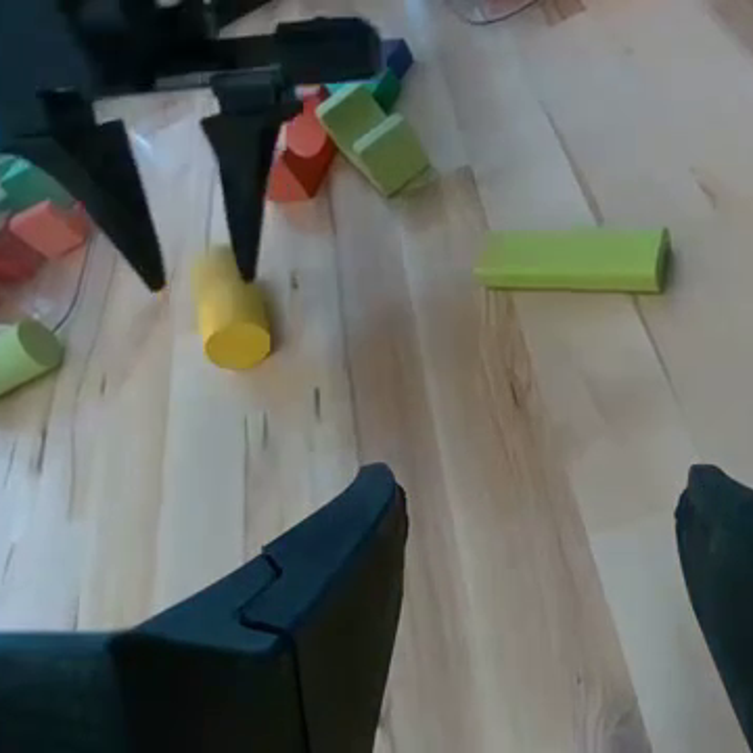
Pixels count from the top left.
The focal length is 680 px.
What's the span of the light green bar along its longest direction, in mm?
76 mm
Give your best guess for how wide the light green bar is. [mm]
25 mm
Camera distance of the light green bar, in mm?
262 mm
